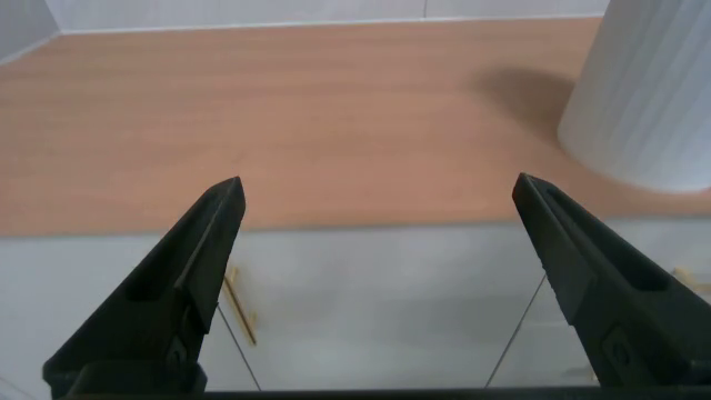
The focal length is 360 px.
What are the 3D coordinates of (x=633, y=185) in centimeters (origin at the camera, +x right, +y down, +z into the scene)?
(25.4, -1.5, 32.7)

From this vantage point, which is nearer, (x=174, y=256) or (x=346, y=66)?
(x=174, y=256)

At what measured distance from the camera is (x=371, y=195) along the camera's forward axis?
1.057 feet

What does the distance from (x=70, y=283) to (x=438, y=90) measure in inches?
18.69

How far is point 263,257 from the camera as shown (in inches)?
13.17

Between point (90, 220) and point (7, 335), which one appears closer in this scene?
point (90, 220)

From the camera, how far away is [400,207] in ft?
1.017

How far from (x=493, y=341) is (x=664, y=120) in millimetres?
359

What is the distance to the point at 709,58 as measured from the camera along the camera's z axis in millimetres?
258

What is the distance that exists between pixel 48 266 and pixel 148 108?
223 millimetres

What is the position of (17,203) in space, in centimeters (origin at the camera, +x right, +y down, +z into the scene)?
(-30.4, 0.3, 31.8)

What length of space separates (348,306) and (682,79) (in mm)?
363

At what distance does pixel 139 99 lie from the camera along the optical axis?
477 millimetres

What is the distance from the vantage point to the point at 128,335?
6.8cm

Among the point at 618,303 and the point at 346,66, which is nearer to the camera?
the point at 618,303

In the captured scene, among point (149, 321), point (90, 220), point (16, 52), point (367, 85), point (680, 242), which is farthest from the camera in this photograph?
point (16, 52)

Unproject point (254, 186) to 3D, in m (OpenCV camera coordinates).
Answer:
(-0.092, -0.014, 0.331)

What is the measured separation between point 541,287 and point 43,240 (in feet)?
1.633

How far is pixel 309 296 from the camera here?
0.392 meters

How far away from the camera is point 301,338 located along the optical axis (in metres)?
0.469

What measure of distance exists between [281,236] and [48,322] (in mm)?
313

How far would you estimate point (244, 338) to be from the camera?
45.6 cm

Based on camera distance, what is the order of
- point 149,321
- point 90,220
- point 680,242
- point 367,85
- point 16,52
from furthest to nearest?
point 16,52
point 367,85
point 680,242
point 90,220
point 149,321
